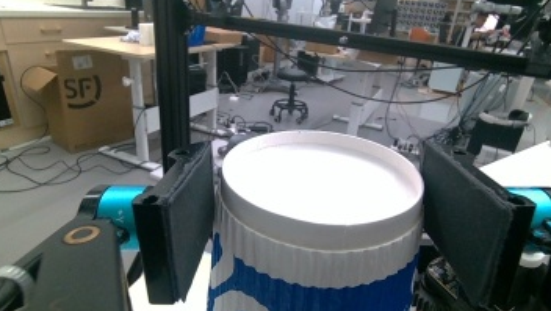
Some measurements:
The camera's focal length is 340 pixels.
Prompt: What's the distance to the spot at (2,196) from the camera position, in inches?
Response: It's about 70.9 inches away.

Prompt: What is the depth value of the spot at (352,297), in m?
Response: Estimated at 0.075 meters.

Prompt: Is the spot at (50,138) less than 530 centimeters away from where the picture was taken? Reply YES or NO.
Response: YES

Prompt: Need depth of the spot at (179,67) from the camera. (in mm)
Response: Estimated at 1162 millimeters.

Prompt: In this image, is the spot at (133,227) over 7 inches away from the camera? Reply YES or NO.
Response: NO

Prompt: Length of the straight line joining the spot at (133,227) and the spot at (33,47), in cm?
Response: Straight line: 278.4 centimeters.

